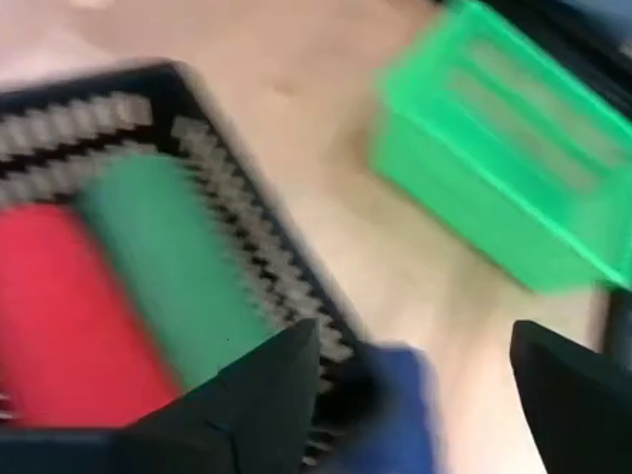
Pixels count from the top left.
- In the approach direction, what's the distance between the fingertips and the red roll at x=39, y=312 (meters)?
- about 0.034 m
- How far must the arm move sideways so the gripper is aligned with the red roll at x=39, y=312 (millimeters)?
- 115 mm left
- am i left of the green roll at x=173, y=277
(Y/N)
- N
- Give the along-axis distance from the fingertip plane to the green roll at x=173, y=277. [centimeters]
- about 5.8 cm
